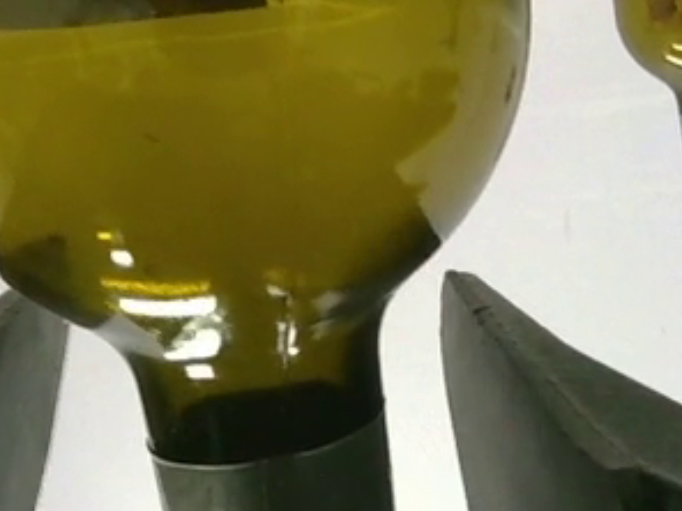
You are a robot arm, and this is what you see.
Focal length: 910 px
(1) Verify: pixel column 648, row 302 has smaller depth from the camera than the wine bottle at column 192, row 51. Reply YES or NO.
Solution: NO.
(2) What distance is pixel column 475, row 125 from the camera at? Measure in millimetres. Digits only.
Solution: 103
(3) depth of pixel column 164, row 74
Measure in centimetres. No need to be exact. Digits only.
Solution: 8
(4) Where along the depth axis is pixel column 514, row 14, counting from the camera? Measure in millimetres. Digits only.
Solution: 106
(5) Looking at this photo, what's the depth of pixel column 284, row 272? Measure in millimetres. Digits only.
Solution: 94
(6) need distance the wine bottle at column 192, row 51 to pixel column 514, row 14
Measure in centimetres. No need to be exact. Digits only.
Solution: 4
